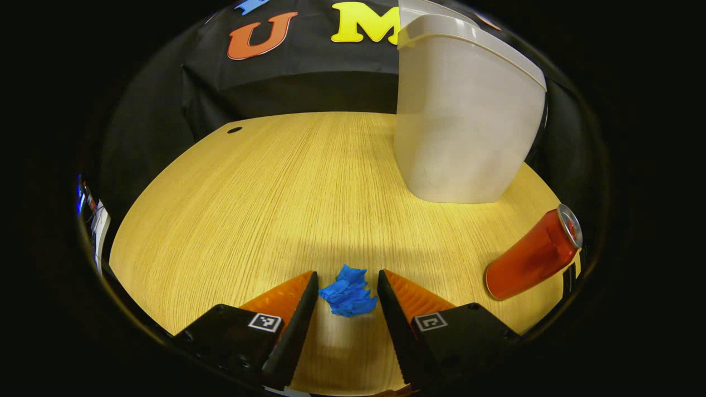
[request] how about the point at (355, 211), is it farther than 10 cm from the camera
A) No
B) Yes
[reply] B
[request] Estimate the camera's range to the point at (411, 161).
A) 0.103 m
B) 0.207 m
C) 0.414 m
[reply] B
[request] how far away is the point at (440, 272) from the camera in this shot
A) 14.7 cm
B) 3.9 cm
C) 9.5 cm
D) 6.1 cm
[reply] A
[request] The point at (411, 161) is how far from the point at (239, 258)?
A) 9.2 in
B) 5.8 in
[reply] A
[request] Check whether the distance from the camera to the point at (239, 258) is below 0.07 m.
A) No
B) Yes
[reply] A
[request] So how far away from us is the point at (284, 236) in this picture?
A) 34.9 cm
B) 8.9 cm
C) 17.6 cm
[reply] C
